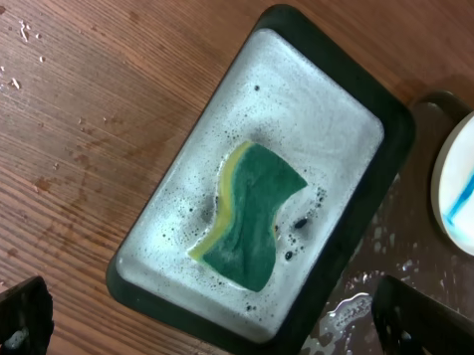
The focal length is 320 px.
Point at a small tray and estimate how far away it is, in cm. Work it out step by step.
Pixel: (299, 100)
Endpoints: (188, 332), (354, 61)
Span in the image = √((354 - 188)² + (332 - 61)²) = 318 px
Real span ≈ 30.5 cm
Depth = focal length × real span / span in the image = 320 × 30.5 / 318 = 30.7 cm
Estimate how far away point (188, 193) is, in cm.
28.4
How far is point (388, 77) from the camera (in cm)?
33.9
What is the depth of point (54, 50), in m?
0.251
